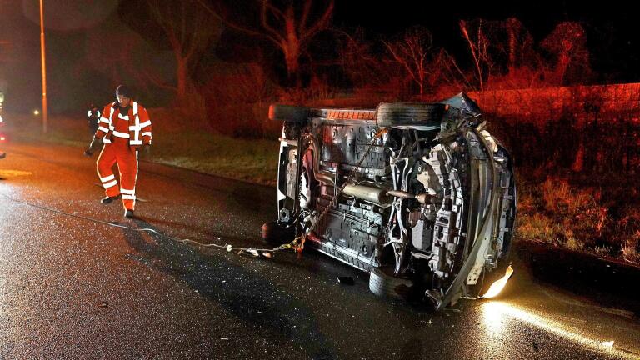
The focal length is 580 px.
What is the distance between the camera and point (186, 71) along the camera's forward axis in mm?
30359

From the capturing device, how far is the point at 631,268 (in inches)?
241

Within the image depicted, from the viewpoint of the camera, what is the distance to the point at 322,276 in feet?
18.4

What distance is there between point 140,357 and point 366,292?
6.98ft

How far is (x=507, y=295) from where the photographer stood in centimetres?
515

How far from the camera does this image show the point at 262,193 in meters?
10.9

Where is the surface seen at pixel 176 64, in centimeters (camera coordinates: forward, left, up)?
(3309, 821, 659)

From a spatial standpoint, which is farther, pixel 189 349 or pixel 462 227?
pixel 462 227

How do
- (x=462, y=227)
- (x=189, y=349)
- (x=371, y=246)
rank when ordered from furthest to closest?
(x=371, y=246) → (x=462, y=227) → (x=189, y=349)

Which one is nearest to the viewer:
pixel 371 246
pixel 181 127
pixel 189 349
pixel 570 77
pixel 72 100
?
pixel 189 349

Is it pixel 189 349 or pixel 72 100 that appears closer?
pixel 189 349

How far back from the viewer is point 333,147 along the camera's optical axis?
6027 millimetres

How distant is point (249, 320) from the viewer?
4422mm

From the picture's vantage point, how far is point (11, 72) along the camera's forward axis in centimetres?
4722

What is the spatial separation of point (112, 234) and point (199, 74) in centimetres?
2466

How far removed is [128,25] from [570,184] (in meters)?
30.9

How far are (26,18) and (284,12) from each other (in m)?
27.0

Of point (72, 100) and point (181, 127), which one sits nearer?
point (181, 127)

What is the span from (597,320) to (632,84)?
242 inches

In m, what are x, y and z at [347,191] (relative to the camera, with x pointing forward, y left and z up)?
(5.65, -0.26, -0.11)

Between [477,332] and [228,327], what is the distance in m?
1.84

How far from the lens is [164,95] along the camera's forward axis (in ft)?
119

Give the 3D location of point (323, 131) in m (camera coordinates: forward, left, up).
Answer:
(6.16, -0.04, 0.52)
